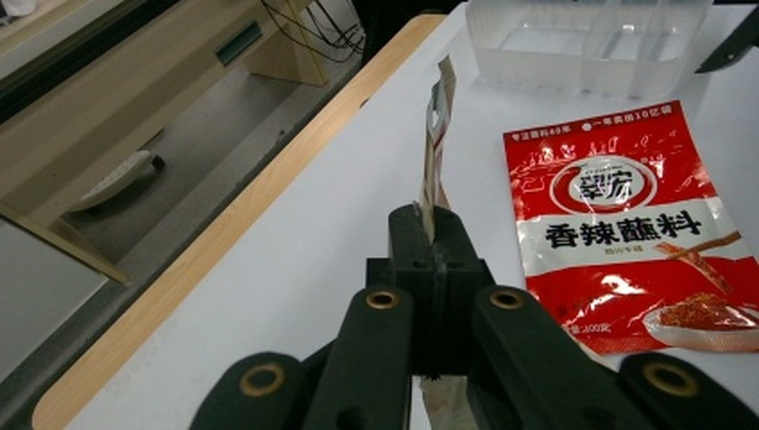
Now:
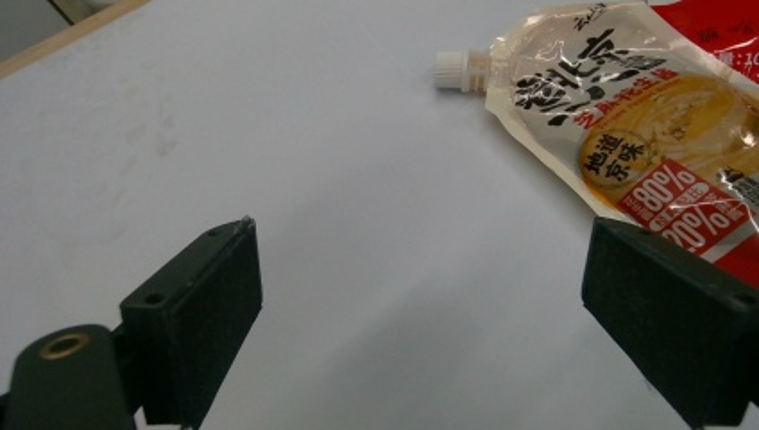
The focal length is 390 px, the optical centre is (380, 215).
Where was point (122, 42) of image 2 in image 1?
[167, 354]
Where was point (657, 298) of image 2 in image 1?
on the gripper
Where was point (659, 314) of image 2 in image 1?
on the gripper
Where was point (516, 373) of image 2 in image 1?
out of view
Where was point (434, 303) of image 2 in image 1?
out of view
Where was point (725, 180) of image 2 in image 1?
out of view
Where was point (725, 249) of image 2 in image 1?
out of view
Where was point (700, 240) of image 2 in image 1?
out of view
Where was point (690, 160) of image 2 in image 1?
out of view
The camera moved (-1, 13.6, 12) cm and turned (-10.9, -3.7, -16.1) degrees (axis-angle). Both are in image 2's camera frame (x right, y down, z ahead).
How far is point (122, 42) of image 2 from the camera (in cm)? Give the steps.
In image 1: (167, 354)
Lens distortion: small
Without the rotation = (167, 354) rotated by (10.9, 3.7, 16.1) degrees = (187, 217)
Shift in y = 217 − 42 = 175 px
Pixels from centre = 217 − 215 = 2 px
Depth = (focal length × move down − pixels from centre × move ahead) / shift = (390 × 13.6 − 2 × 12) / 175 = (5304 − 24) / 175 = 5280 / 175 = 30.2 cm
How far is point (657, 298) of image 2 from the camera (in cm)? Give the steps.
In image 1: it moves with the camera, so can't triangulate
Depth by eye ≈ 7.3 cm
